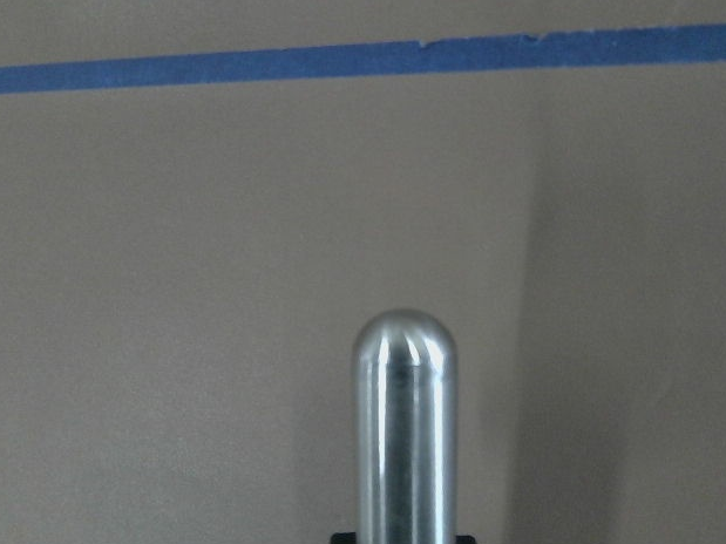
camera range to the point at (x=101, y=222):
20.7 centimetres
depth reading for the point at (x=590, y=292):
16.5 centimetres
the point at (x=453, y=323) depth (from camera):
17.7 centimetres
